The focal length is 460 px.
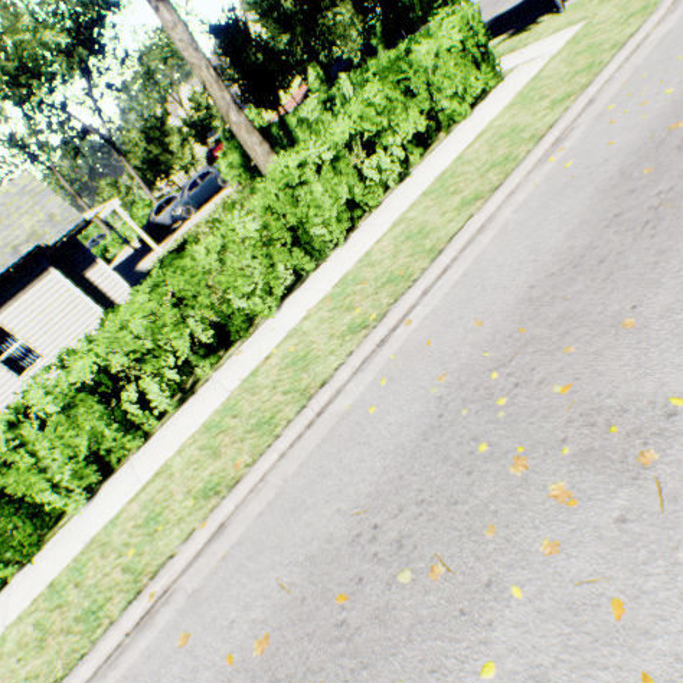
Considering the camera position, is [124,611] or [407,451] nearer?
[407,451]

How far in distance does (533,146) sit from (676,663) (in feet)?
22.0

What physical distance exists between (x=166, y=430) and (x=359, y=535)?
4757 mm

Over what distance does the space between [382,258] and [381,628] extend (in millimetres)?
5287

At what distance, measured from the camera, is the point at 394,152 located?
30.2 feet

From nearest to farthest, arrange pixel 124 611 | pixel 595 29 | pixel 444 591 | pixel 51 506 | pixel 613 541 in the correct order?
pixel 613 541, pixel 444 591, pixel 124 611, pixel 51 506, pixel 595 29

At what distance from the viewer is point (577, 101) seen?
7.09 meters

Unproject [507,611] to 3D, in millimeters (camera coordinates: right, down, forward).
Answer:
(1007, 1624, 2701)

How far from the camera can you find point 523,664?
246 centimetres

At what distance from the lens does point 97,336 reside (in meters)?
7.33

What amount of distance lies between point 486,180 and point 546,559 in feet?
19.0

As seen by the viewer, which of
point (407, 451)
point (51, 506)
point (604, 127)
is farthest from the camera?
point (51, 506)

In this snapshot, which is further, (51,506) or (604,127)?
(51,506)

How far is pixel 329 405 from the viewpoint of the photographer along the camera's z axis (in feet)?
17.9

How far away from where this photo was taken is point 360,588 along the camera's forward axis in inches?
135

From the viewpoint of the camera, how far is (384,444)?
14.4 feet

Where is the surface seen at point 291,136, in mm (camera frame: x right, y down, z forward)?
(-1872, -7998, 18189)

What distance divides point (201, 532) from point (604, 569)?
12.9ft

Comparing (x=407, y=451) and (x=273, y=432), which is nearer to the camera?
(x=407, y=451)

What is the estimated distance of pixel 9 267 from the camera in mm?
13876

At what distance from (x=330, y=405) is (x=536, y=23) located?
41.8 ft

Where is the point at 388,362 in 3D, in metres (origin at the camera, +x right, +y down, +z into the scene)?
(0.56, 0.24, 5.35)

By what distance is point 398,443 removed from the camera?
14.1ft
